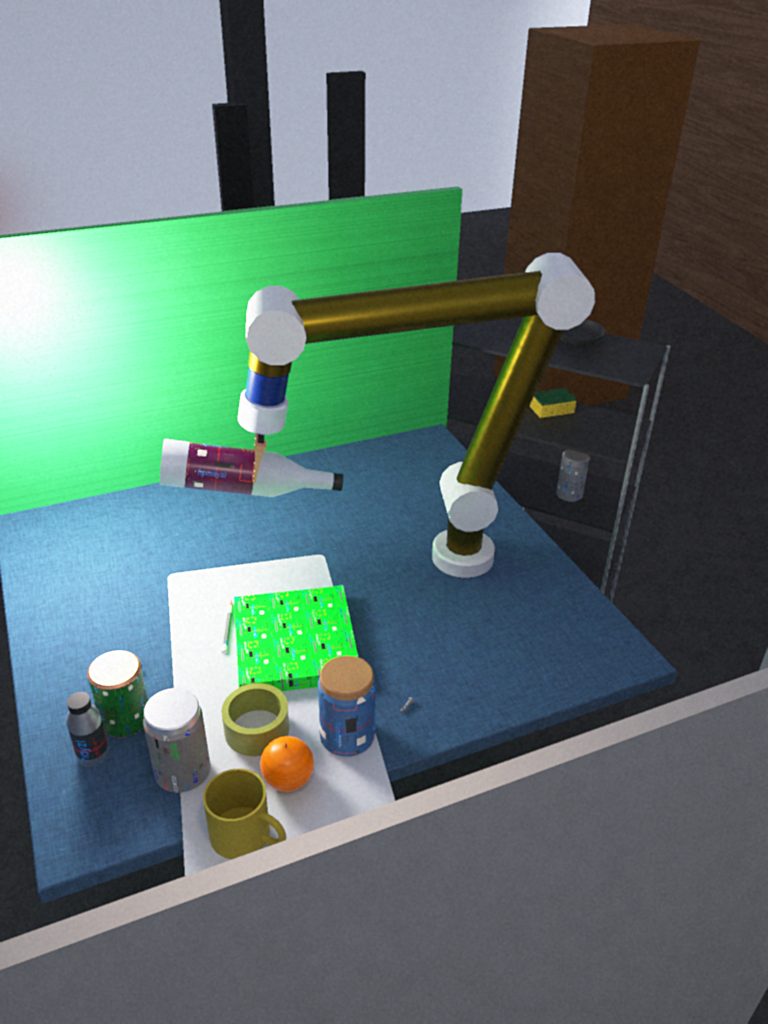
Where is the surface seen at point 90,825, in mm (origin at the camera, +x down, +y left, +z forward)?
(416, 390, 1158)

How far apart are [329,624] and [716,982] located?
0.777 meters

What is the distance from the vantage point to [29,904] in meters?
1.932

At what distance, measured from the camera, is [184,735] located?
1.137 m

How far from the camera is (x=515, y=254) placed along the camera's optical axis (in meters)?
3.655

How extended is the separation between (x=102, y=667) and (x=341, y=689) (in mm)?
348

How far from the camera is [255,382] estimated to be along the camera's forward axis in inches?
52.58

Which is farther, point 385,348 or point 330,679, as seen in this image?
point 385,348

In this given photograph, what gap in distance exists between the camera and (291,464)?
1461 mm

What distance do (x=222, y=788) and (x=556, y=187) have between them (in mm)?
2800

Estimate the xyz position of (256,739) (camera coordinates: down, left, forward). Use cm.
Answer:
(32.2, 18.0, 123.3)

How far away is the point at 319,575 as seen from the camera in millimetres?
1582

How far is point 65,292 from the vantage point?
153.2 centimetres

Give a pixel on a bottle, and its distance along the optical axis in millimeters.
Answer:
(86,730), 1191 millimeters

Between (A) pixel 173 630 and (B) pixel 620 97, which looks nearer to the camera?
(A) pixel 173 630

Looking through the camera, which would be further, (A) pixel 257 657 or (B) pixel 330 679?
(A) pixel 257 657

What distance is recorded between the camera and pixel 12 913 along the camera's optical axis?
191.4 cm

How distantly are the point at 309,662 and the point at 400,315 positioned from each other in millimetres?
551
